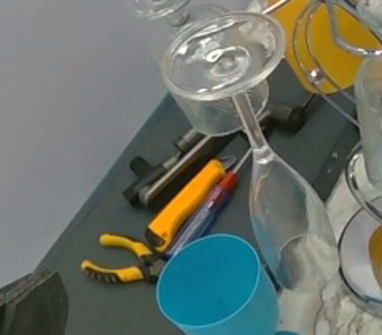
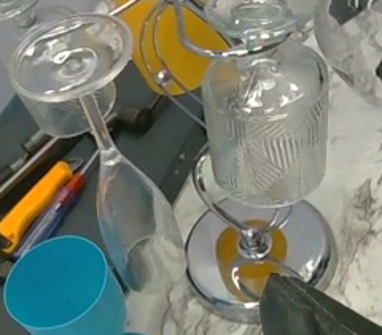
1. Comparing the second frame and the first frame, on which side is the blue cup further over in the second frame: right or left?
left
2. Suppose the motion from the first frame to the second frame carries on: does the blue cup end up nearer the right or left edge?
left
